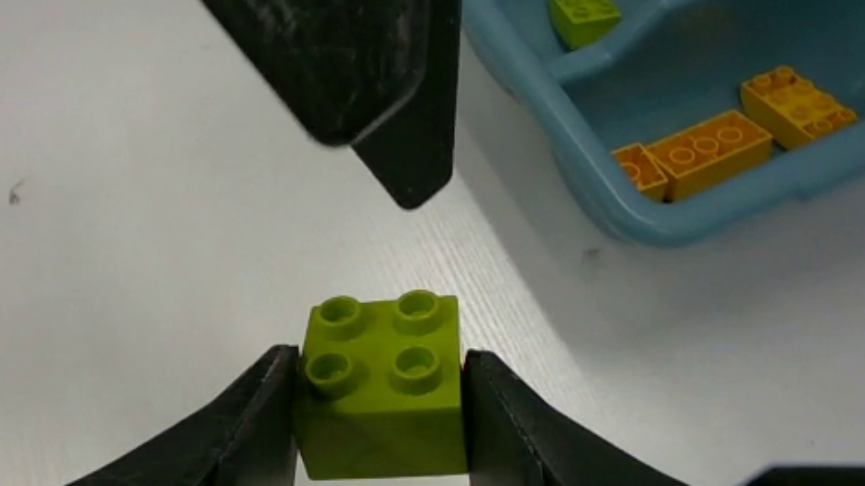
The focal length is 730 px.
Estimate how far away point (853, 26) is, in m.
0.450
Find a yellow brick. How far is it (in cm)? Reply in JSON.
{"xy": [726, 145], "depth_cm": 40.4}
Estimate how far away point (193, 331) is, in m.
0.402
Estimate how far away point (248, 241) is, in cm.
42.7
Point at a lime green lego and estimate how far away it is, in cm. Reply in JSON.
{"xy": [376, 411], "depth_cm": 12.8}
